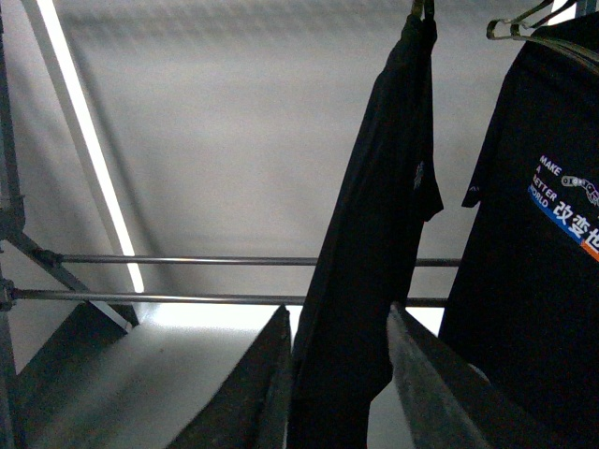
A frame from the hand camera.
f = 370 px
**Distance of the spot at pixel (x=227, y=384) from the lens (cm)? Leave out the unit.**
7

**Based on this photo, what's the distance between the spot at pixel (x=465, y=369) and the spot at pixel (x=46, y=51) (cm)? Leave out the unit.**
151

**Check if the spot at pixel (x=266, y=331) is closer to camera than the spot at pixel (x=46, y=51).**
yes

